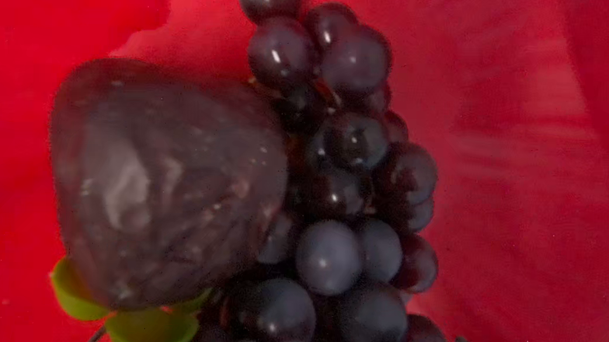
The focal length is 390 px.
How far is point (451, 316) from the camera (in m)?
0.158
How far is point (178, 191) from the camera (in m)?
0.075
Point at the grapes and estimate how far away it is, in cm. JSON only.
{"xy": [334, 227], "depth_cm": 10.0}
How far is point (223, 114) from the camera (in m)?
0.082
